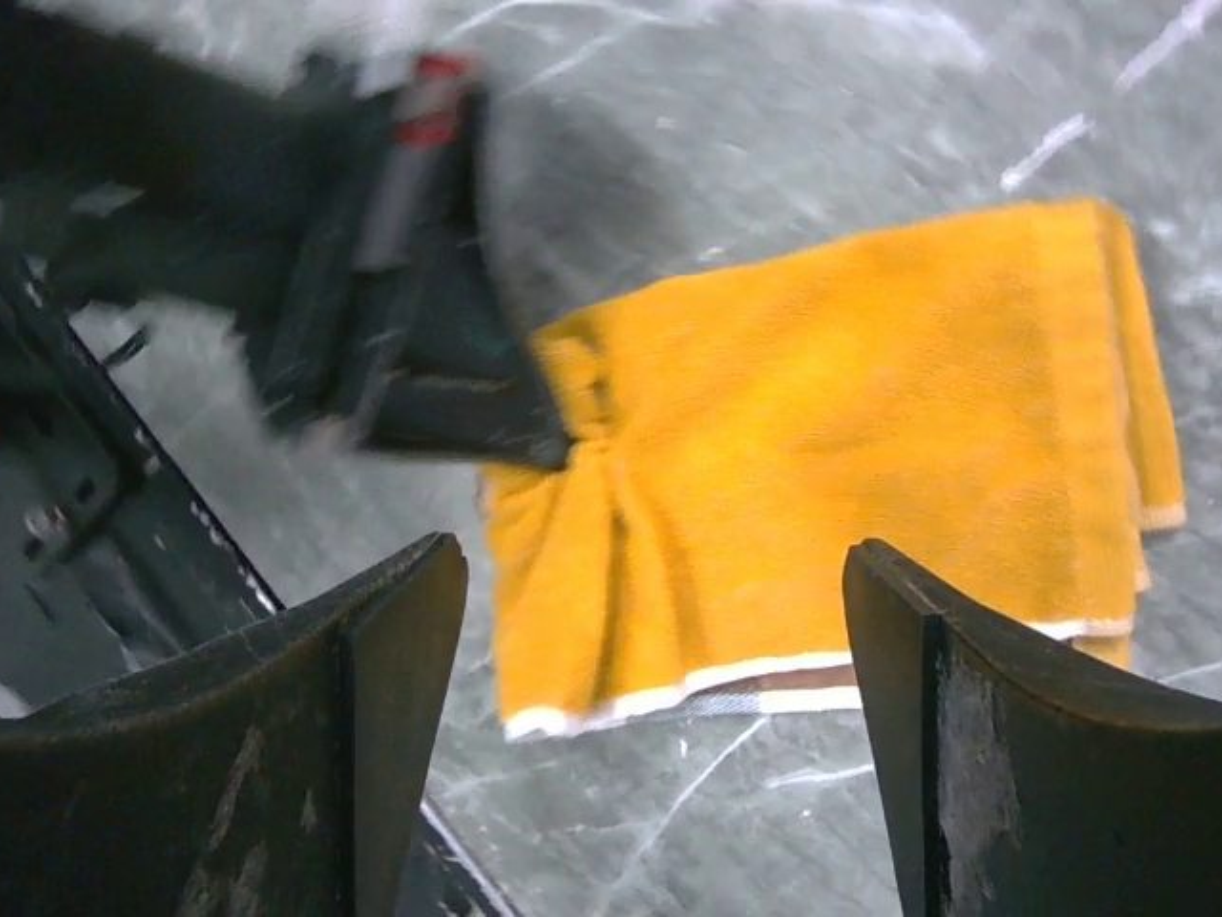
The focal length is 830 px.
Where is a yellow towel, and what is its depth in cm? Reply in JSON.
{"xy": [892, 386], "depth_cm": 25.0}
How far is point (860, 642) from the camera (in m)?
0.14
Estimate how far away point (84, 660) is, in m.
0.33
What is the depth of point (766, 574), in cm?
26.1
